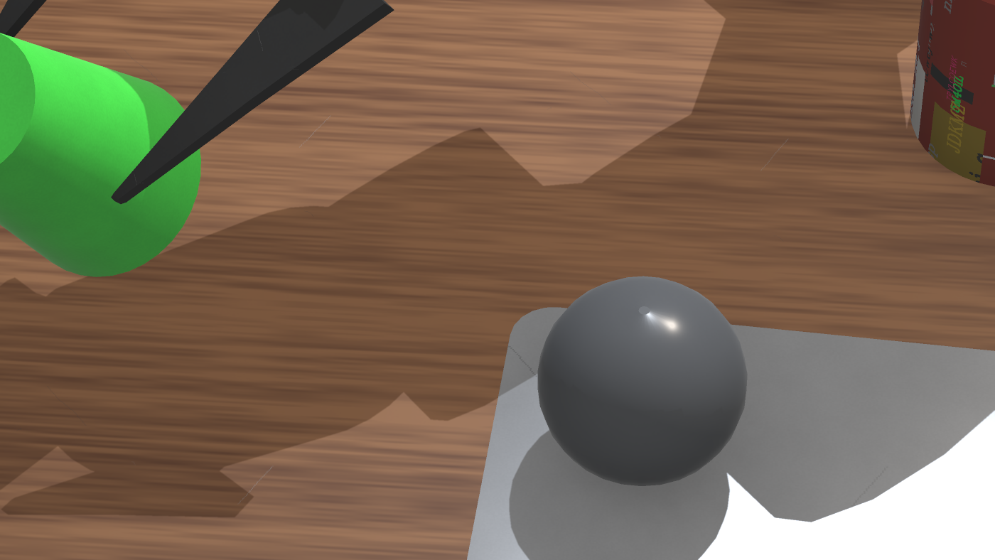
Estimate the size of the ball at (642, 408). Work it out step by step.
Real size ≈ 6.6 cm
Edges: (642, 276), (642, 485)
Size in the image = 485 − 276 = 209 px
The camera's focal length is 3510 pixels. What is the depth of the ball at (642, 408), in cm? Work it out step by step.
Depth = focal length × real size / size in the image = 3510 × 6.6 / 209 = 110.8 cm
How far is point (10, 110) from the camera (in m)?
1.060
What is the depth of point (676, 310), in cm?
109.2
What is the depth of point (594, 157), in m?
1.230
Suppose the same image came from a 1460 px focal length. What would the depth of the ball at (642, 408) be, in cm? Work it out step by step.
Depth = focal length × real size / size in the image = 1460 × 6.6 / 209 = 46.1 cm
